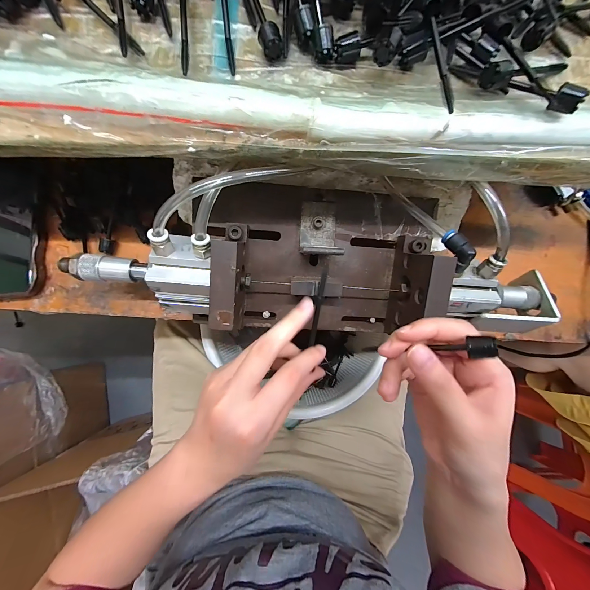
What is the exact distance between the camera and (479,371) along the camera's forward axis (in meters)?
0.172

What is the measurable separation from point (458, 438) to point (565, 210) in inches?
14.33

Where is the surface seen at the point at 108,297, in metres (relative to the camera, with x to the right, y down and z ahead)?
(-0.209, 0.003, 0.286)

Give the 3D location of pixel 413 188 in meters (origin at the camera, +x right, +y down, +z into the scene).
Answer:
(0.127, -0.114, 0.274)

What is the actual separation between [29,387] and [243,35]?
2.876 ft

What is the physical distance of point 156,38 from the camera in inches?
6.96

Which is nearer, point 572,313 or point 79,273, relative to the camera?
point 79,273

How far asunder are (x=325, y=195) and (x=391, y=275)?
0.357ft

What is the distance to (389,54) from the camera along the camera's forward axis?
163 mm

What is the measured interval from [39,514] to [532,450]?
1694 mm

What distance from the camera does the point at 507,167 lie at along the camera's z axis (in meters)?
0.189

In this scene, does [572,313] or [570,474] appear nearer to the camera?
[572,313]

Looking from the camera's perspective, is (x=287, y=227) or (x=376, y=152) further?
(x=287, y=227)

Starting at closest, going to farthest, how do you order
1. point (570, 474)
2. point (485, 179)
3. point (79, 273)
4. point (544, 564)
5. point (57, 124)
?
point (57, 124) → point (485, 179) → point (79, 273) → point (544, 564) → point (570, 474)

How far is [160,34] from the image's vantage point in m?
0.177

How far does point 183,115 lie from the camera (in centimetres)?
15.9

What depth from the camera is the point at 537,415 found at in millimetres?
744

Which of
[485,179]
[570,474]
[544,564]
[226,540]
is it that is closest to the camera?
[485,179]

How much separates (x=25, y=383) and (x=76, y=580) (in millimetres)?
646

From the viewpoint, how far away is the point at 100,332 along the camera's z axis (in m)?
0.930

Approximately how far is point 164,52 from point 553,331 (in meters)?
0.496

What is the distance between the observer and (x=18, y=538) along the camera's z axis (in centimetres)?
56.5

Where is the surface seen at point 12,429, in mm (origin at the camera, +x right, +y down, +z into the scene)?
(-616, 293, 555)
